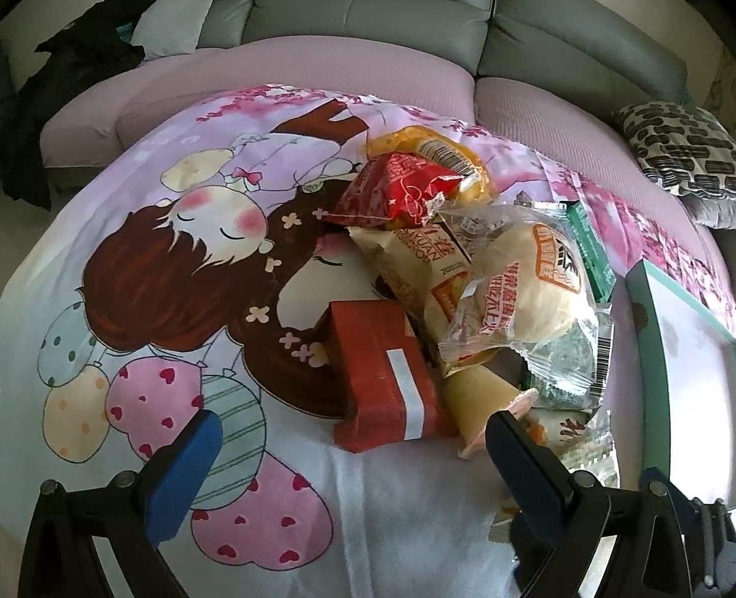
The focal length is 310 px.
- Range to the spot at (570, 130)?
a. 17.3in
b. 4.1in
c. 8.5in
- a
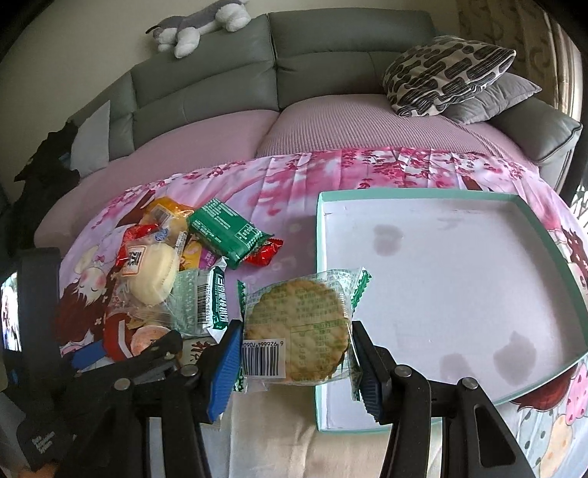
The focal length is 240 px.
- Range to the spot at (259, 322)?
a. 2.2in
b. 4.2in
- b
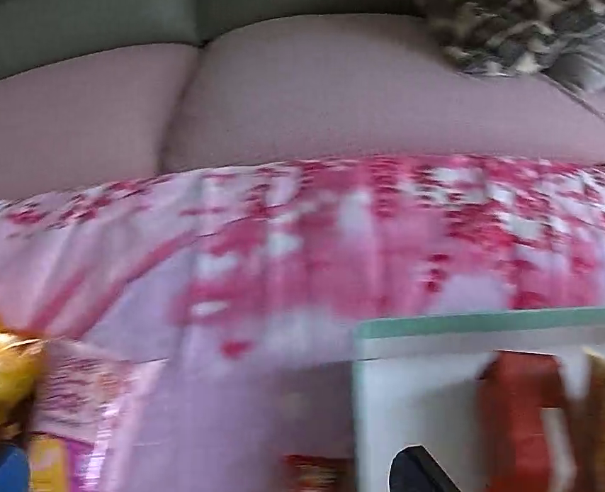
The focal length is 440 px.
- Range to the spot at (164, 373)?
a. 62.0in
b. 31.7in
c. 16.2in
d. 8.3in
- d
